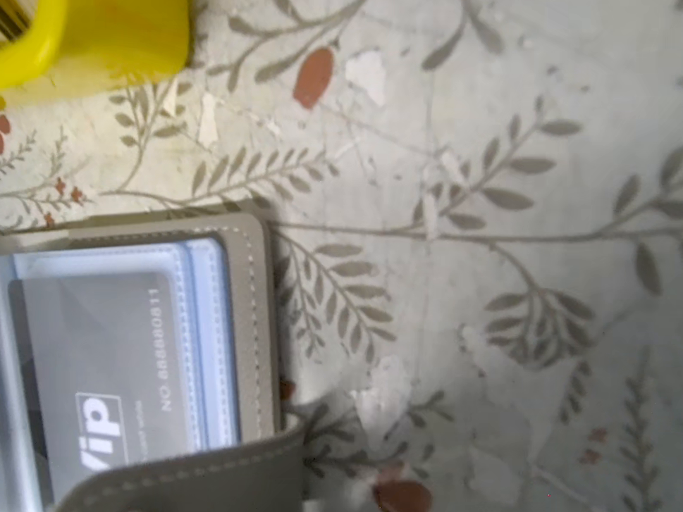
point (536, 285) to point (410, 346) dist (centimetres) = 2.4
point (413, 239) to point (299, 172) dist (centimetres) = 2.6
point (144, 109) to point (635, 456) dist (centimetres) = 11.8
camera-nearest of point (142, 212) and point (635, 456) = point (635, 456)
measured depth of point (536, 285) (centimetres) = 8.4
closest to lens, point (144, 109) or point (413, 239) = point (413, 239)
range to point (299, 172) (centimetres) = 9.8
